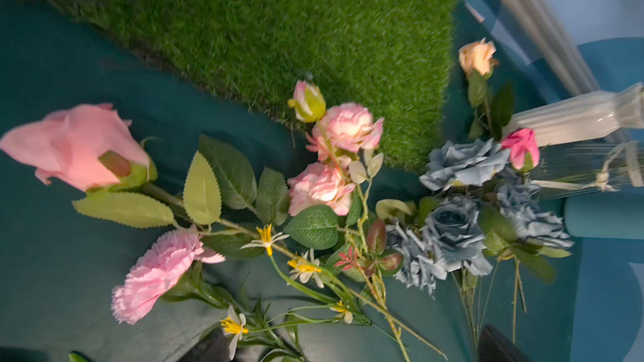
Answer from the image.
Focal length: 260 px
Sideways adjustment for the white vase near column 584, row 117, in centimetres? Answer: 30 cm right
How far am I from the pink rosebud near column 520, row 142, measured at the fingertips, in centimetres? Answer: 35 cm
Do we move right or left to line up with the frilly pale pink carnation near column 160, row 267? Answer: left
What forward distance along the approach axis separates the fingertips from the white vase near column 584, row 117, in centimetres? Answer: 27 cm
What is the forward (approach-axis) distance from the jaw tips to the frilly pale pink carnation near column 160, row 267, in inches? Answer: 3 in
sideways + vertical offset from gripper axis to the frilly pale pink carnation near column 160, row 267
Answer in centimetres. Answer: 13 cm left / 4 cm down
